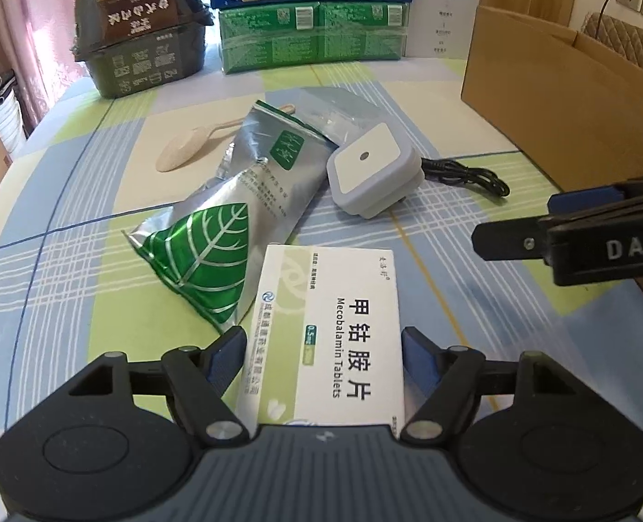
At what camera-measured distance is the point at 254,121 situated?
0.809ft

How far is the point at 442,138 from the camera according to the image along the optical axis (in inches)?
11.87

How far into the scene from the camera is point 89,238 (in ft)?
0.724

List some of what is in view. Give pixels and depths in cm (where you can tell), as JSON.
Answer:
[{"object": "white tablet box", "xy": [332, 324], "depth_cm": 14.4}, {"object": "black cable", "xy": [465, 175]}, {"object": "white plug adapter", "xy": [373, 173], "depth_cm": 20.8}, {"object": "pale spoon", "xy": [185, 150], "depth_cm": 26.9}]

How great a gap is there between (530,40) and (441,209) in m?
0.195

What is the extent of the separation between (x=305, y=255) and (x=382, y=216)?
0.089 m

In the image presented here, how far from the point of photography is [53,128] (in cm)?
33.8

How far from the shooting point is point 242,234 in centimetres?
18.4

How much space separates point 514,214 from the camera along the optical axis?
239 millimetres

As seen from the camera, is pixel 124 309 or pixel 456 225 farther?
pixel 456 225

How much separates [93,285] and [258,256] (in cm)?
12.1

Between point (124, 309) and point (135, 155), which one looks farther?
point (135, 155)

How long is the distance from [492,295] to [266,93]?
320mm

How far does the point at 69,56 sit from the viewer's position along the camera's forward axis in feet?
2.964

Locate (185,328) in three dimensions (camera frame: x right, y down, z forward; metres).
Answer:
(-0.076, 0.038, 0.179)

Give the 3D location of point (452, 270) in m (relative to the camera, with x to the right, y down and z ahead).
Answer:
(0.083, 0.006, 0.205)

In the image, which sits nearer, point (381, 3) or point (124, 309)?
point (124, 309)

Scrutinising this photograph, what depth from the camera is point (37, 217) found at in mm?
235
